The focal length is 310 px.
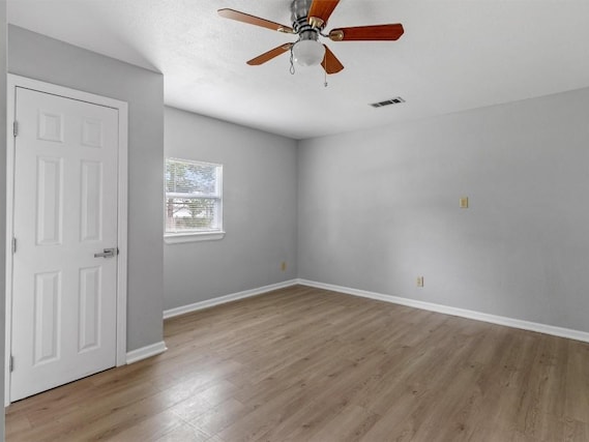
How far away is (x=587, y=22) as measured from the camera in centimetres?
208

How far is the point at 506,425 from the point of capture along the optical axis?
191cm

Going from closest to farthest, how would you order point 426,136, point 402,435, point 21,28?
point 402,435
point 21,28
point 426,136

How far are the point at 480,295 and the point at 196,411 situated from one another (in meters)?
3.41

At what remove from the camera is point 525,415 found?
200cm

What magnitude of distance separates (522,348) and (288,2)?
11.7ft

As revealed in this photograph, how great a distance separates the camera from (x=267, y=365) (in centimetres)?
262

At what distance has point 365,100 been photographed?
11.8 feet

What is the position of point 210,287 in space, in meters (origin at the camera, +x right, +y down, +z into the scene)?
(-1.15, 0.91, 4.29)

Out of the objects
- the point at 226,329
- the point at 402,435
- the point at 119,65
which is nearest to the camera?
the point at 402,435

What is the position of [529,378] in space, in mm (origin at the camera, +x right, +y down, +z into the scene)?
(1847, 1237, 2461)

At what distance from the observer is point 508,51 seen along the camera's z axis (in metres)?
2.45

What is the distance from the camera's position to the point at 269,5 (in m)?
1.94

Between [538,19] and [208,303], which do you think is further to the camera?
[208,303]

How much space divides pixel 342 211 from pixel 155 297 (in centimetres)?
314

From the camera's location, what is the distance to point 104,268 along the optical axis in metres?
2.55

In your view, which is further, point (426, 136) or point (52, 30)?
point (426, 136)

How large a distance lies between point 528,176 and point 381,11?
106 inches

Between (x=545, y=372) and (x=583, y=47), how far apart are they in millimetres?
2578

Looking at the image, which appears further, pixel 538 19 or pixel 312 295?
pixel 312 295

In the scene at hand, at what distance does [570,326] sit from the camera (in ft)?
10.7

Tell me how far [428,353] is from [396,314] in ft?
3.61

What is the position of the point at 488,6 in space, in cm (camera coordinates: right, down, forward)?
(120, -132, 193)
